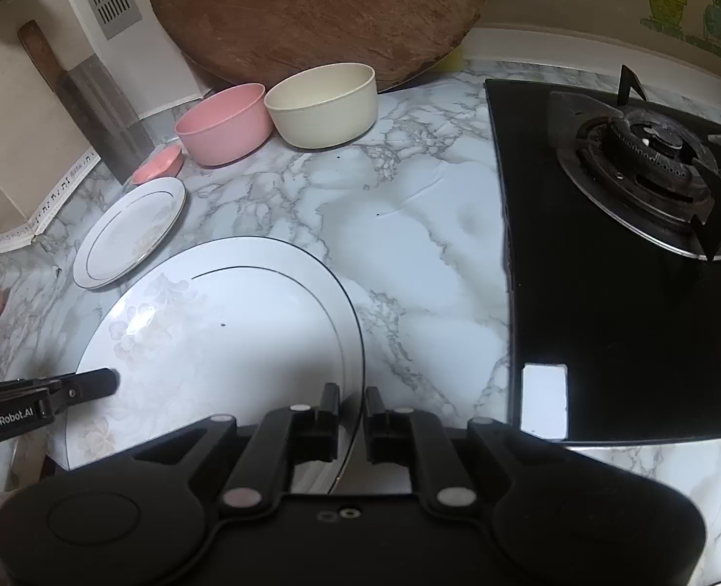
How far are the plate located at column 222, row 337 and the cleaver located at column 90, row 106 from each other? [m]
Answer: 0.429 meters
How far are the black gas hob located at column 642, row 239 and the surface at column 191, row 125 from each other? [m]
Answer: 0.465 meters
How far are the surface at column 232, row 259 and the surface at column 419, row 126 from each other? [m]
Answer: 0.237 meters
